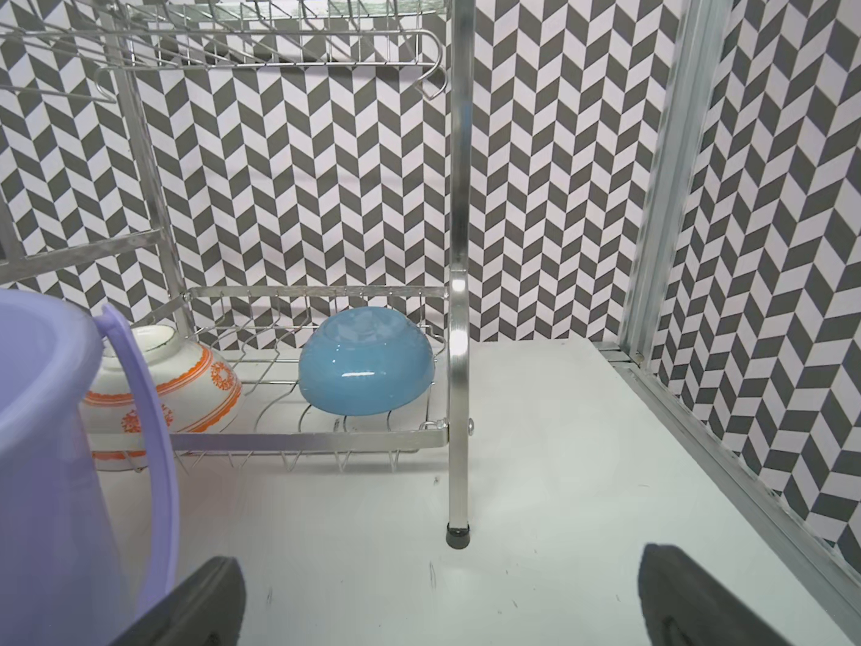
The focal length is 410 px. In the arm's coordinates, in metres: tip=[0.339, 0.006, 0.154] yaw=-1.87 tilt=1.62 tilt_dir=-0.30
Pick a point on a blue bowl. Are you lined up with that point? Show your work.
Blue bowl: at (367, 363)
Going straight down, the gripper lands: below the picture
Offset right in the picture ≈ -0.040 m
Offset up in the picture ≈ 0.200 m
Picture right, in the arm's axes = (cos(yaw), sin(yaw)) = (cos(-1.87), sin(-1.87)) = (-0.295, -0.956)
Picture up, in the arm's axes = (-sin(yaw), cos(yaw)) = (0.956, -0.295)
Move = offset right * picture right + offset up * picture up = -0.040 * (-0.295, -0.956) + 0.200 * (0.956, -0.295) = (0.203, -0.021) m
Goal = tip + move = (0.339, 0.006) + (0.203, -0.021) = (0.542, -0.015) m
Distance to move = sqrt(0.203^2 + (-0.021)^2) = 0.204 m
Lined up (within 0.02 m)? 0.204 >= 0.02, so no
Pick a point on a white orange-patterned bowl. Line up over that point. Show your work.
White orange-patterned bowl: at (171, 387)
Going straight down, the gripper lands: below the picture
Offset right in the picture ≈ -0.163 m
Offset up in the picture ≈ 0.161 m
Picture right, in the arm's axes = (cos(yaw), sin(yaw)) = (cos(-1.87), sin(-1.87)) = (-0.295, -0.956)
Picture up, in the arm's axes = (-sin(yaw), cos(yaw)) = (0.956, -0.295)
Move = offset right * picture right + offset up * picture up = -0.163 * (-0.295, -0.956) + 0.161 * (0.956, -0.295) = (0.202, 0.108) m
Goal = tip + move = (0.339, 0.006) + (0.202, 0.108) = (0.541, 0.114) m
Distance to move = sqrt(0.202^2 + 0.108^2) = 0.229 m
Already lined up (within 0.02 m)? 0.229 >= 0.02, so no
